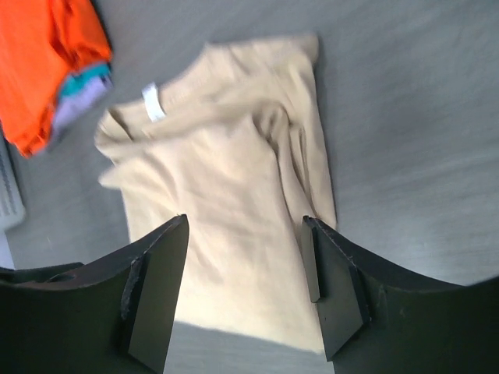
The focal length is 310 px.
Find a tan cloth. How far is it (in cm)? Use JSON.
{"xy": [235, 159], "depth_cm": 23.9}
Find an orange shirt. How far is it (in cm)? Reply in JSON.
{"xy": [51, 38], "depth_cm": 33.0}
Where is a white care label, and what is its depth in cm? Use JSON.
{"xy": [157, 113], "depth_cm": 32.1}
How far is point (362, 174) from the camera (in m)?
0.22
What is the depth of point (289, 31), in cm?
23.1
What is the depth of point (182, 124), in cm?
30.1
